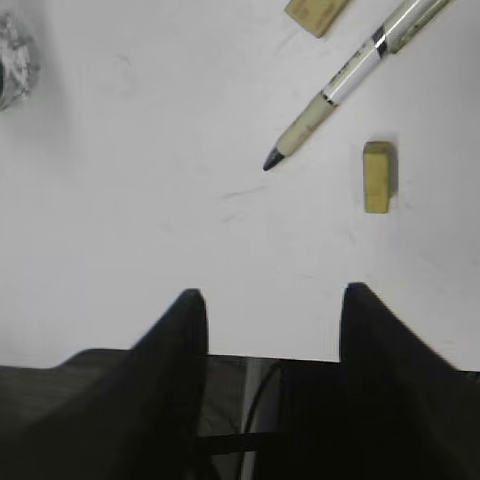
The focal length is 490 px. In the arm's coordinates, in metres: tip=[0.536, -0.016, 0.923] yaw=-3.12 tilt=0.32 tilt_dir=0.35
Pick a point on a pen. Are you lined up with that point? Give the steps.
Pen: at (402, 32)
Where the gripper would land: (358, 128)
Offset right in the image ≈ 0.015 m
Offset up in the image ≈ 0.045 m
Image right, in the arm's axes = (cos(yaw), sin(yaw)) = (cos(-3.12), sin(-3.12)) = (-1.000, -0.022)
Image up, in the arm's axes = (-sin(yaw), cos(yaw)) = (0.022, -1.000)
Move = offset right · image right + offset up · image up = 0.015 · (-1.000, -0.022) + 0.045 · (0.022, -1.000) = (-0.014, -0.045) m
Goal = tip + move = (0.536, -0.016) + (-0.014, -0.045) = (0.522, -0.061) m
Distance to move = √((-0.014)² + (-0.045)²) = 0.047 m
Lined up (within 0.02 m)? 0.047 ≥ 0.02, so no
